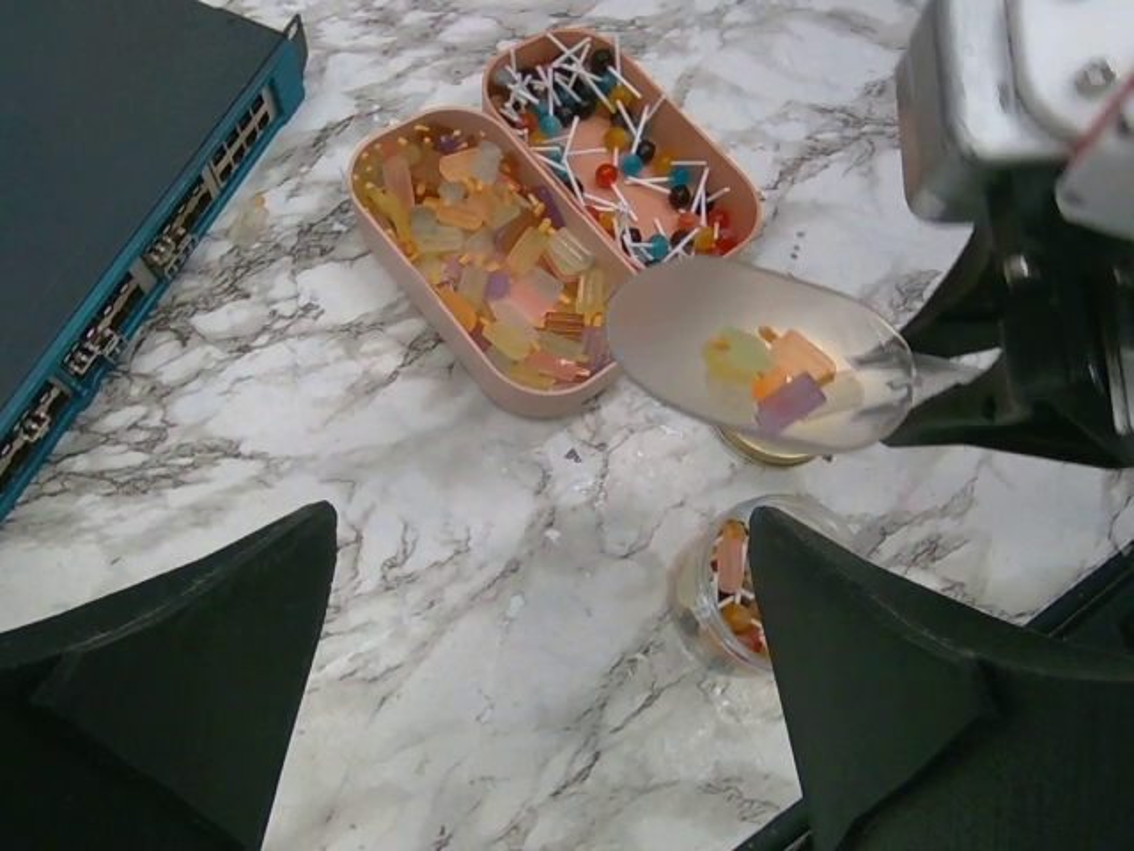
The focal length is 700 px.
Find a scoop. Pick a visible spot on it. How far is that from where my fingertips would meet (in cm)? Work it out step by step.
Where the fingertips would meet: at (541, 522), depth ≈ 14.9 cm
Scoop: at (670, 309), depth ≈ 22.2 cm
Ahead = object depth − fingertip depth = 22.2 − 14.9 = 7.3 cm
Right of the fingertips ≈ 3.8 cm
Down from the fingertips ≈ -5.9 cm
Distance = √(ahead² + right² + down²) = √(7.3² + 3.8² + (-5.9)²) = 10.1 cm
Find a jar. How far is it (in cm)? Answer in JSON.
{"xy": [718, 624], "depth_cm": 32.3}
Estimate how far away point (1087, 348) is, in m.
0.150
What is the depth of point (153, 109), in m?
0.371
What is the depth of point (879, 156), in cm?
50.3
